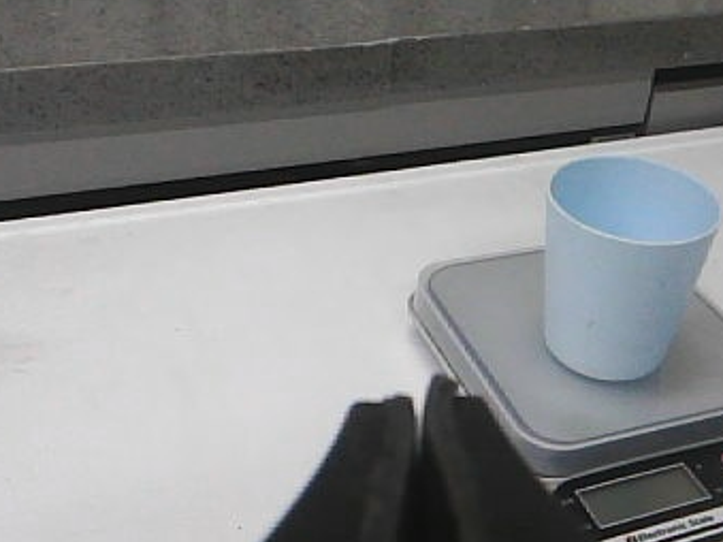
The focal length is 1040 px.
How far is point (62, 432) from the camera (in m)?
0.473
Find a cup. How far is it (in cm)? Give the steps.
Pixel: (630, 220)
Edge pixels: (577, 373), (648, 160)
Apparent size = √((648 − 577)² + (373 − 160)²) = 225 px
Physical size ≈ 10.3 cm
Distance = focal length × physical size ÷ apparent size = 1040 × 10.3 ÷ 225 = 47.6 cm
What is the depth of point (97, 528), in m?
0.427
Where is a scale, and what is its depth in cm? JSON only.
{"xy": [696, 474], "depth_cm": 45.0}
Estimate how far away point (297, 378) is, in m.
0.516
